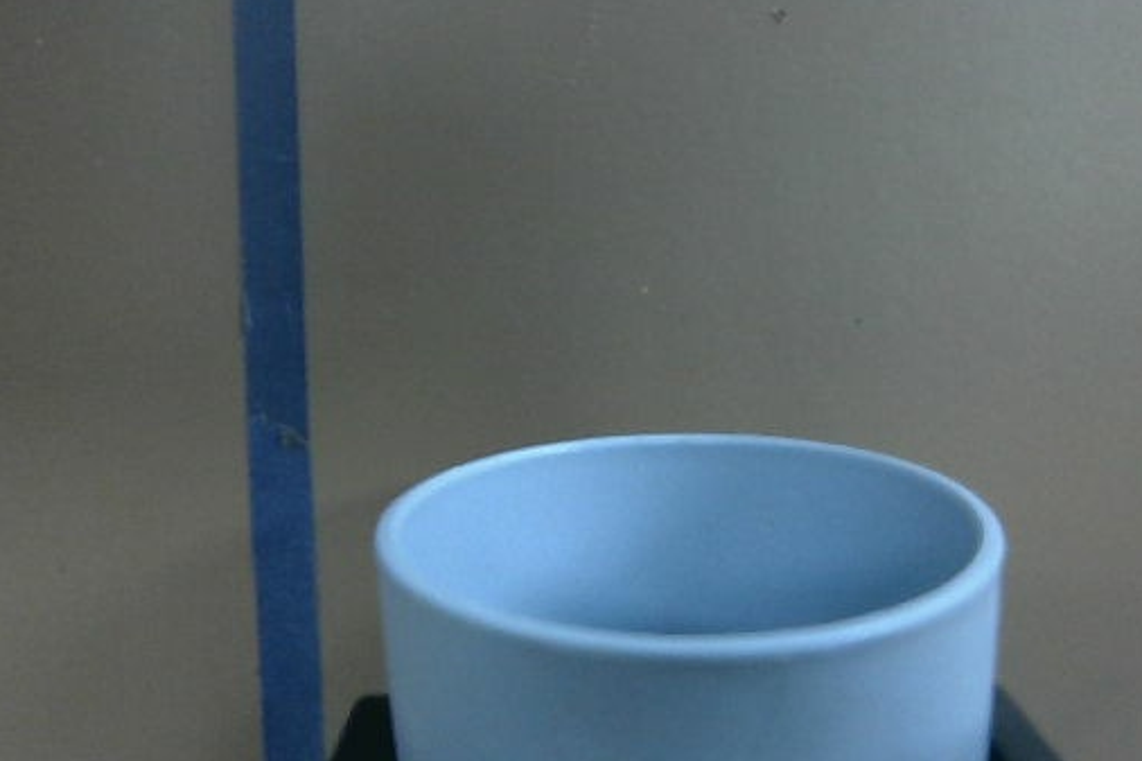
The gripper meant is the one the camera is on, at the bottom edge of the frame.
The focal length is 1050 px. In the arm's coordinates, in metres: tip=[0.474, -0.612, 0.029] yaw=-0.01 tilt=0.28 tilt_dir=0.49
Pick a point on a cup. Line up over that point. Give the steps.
Cup: pixel (691, 665)
Where the gripper would land: (676, 730)
Error right in the picture ~ -0.017 m
Error up in the picture ~ 0.026 m
Picture right, in the arm's axes = (cos(yaw), sin(yaw)) = (cos(-0.01), sin(-0.01)) = (1.000, -0.010)
Picture up, in the arm's axes = (-sin(yaw), cos(yaw)) = (0.010, 1.000)
Move = error right * picture right + error up * picture up = -0.017 * (1.000, -0.010) + 0.026 * (0.010, 1.000) = (-0.017, 0.026) m
Target = tip + move = (0.474, -0.612) + (-0.017, 0.026) = (0.457, -0.586) m
Length of the move = sqrt((-0.017)**2 + 0.026**2) = 0.031 m
Already lined up (within 0.02 m)? 0.031 >= 0.02, so no
